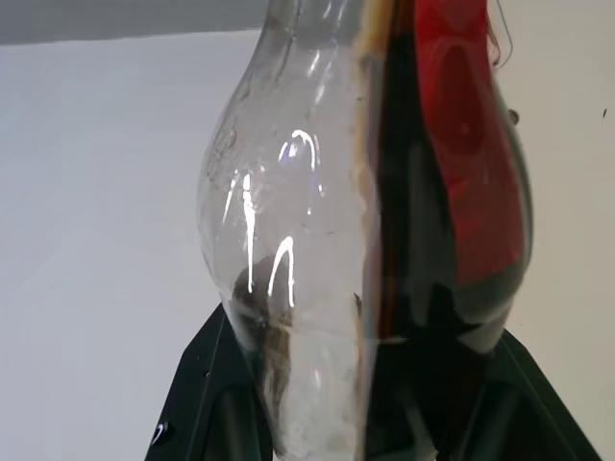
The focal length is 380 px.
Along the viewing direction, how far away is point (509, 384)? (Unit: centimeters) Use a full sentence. The camera sees point (509, 384) at a depth of 6.8 centimeters.
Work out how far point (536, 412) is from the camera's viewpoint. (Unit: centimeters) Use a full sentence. The camera sees point (536, 412) at a depth of 6.4 centimeters.
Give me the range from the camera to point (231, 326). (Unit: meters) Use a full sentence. Looking through the camera, point (231, 326) is about 0.071 meters away.
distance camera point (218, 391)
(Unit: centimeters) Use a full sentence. Seen from the camera, point (218, 391) lies at a depth of 6.5 centimeters.
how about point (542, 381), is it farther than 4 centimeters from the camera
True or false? True.
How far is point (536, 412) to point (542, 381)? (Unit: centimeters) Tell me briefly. Straight-line distance, point (536, 412) to point (542, 381): 1.0 centimeters.
